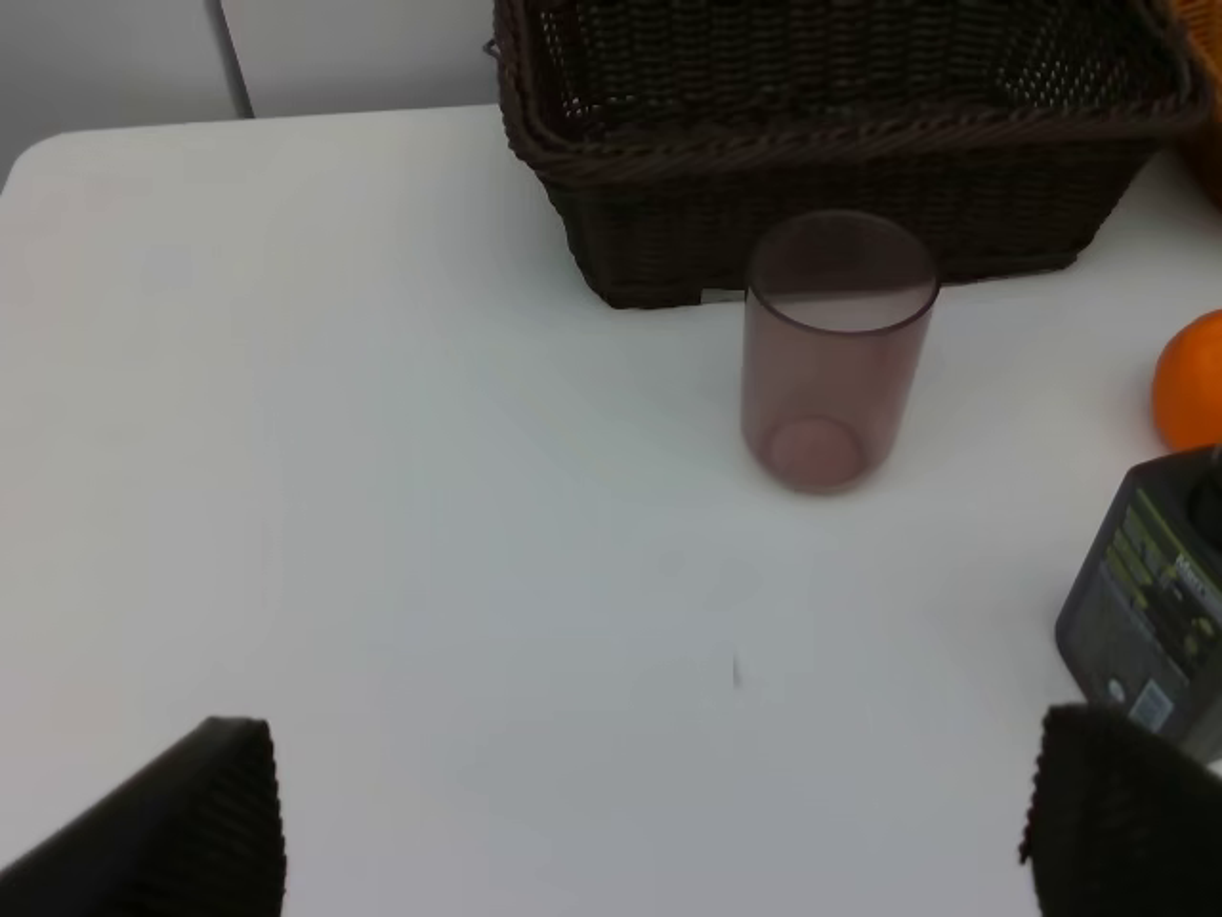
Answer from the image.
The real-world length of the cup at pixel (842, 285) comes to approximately 112 mm.
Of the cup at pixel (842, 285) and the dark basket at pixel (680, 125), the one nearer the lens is the cup.
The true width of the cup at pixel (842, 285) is 65 mm.
